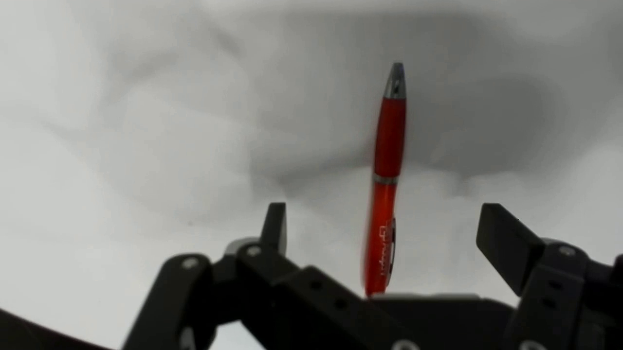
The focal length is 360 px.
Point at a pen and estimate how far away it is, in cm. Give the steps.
Pixel: (389, 141)
Edges: (373, 178), (397, 180)
Size in pixels = sqrt((397 - 373)^2 + (180 - 178)^2) = 24 px
Physical size ≈ 1.2 cm
Depth = focal length * physical size / size in pixels = 360 * 1.2 / 24 = 18.0 cm
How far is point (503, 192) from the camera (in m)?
0.189
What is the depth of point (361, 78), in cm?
16.7
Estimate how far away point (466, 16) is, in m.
0.157
